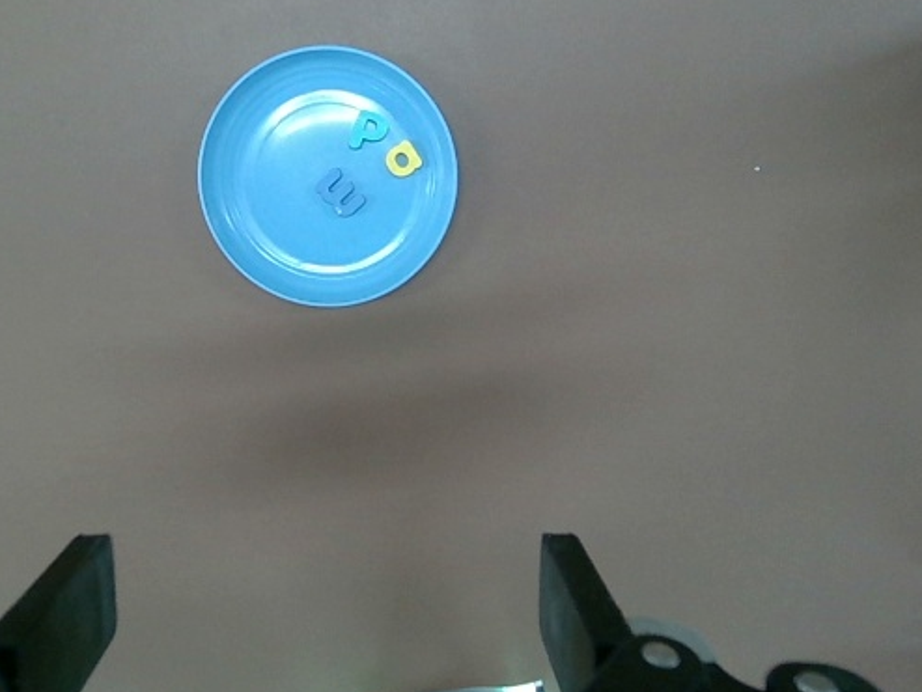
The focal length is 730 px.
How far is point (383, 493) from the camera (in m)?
0.63
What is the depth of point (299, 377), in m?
0.61
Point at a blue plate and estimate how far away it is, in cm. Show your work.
Location: (325, 152)
Endpoints: (198, 176), (456, 176)
Apparent span = 456 - 198 = 258 px
Real span ≈ 19.7 cm
Distance = focal length × real span / apparent span = 730 × 19.7 / 258 = 55.7 cm
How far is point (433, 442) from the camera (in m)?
0.62
